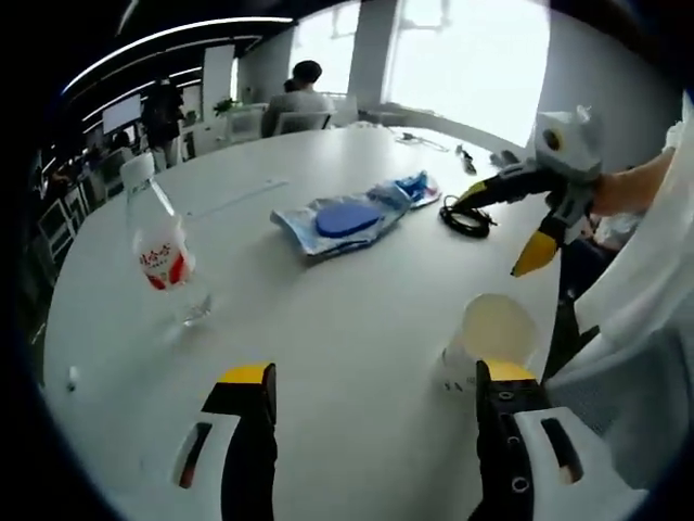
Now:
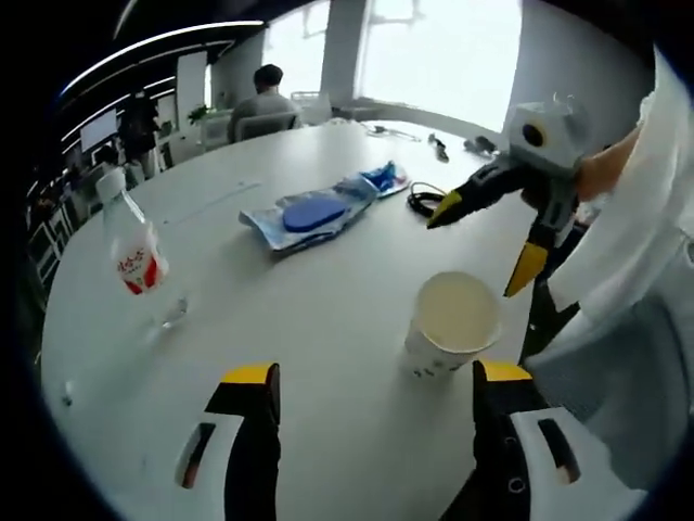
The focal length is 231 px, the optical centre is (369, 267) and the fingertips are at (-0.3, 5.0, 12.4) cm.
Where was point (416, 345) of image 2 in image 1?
[456, 361]
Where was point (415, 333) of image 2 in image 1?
[458, 350]
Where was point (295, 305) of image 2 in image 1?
[328, 314]
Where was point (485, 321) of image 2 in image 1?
[523, 343]
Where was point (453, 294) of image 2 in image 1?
[498, 317]
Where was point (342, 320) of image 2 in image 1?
[376, 333]
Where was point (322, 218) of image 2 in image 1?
[356, 225]
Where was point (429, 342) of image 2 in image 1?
[469, 359]
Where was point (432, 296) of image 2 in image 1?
[476, 317]
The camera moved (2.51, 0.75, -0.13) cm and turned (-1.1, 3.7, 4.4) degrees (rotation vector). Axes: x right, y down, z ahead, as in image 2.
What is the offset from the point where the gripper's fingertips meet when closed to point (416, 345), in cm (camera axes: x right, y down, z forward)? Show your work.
Match in image 1: (456, 361)
Lens distortion: too large to triangulate
Depth ~ 15.5 cm
Right of the camera ~ 3.3 cm
Down from the camera ~ 5.5 cm
From the fingertips = (right, down, depth) - fingertips = (3.3, 5.5, 15.5) - (-0.3, 5.0, 12.4) = (3.6, 0.5, 3.1) cm
Between the fingers? no
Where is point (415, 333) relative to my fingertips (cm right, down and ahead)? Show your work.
Match in image 1: (458, 350)
Lens distortion: too large to triangulate
Depth ~ 15.1 cm
Right of the camera ~ 3.1 cm
Down from the camera ~ 4.5 cm
From the fingertips = (right, down, depth) - fingertips = (3.1, 4.5, 15.1) - (-0.3, 5.0, 12.4) = (3.4, -0.5, 2.7) cm
Between the fingers? no
